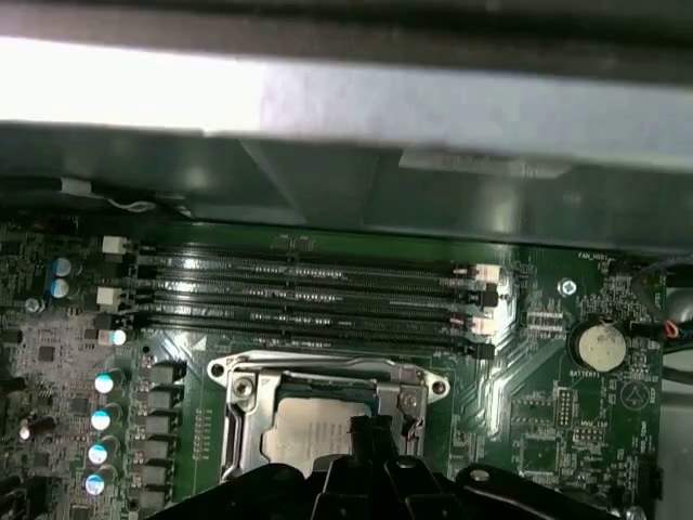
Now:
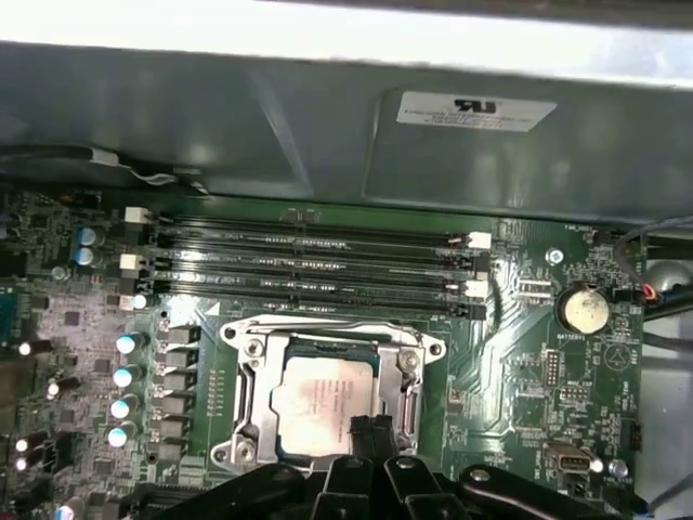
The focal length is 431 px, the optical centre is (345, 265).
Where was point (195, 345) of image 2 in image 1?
[180, 382]
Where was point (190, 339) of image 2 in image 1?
[174, 377]
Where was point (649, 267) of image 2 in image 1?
[667, 296]
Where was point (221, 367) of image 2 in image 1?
[208, 407]
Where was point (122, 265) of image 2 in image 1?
[99, 300]
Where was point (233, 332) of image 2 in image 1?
[221, 368]
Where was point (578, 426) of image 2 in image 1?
[593, 470]
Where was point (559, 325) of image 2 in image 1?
[571, 361]
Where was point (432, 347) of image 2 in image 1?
[435, 385]
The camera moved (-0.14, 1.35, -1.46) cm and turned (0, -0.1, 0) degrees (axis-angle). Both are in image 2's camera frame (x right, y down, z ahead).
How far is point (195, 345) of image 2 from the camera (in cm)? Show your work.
Match in image 1: (180, 382)
Lens distortion: small
With the camera's turn undone = (180, 382) rotated by (0, 0.1, 0) degrees = (181, 382)
Disparity in y = 382 - 345 = 37 px
Pixels from centre = 382 - 265 = 117 px
Depth = (focal length * move down - pixels from centre * move ahead) / disparity = (431 * 1.35 - 117 * (-1.46)) / 37 = (581.85 - (-170.82)) / 37 = 752.67 / 37 = 20.3 cm
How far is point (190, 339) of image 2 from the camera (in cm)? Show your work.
Match in image 1: (174, 377)
Lens distortion: small
With the camera's turn undone = (174, 377) rotated by (0, 0.1, 0) degrees = (175, 377)
Disparity in y = 377 - 339 = 38 px
Pixels from centre = 377 - 265 = 112 px
Depth = (focal length * move down - pixels from centre * move ahead) / disparity = (431 * 1.35 - 112 * (-1.46)) / 38 = (581.85 - (-163.52)) / 38 = 745.37 / 38 = 19.6 cm
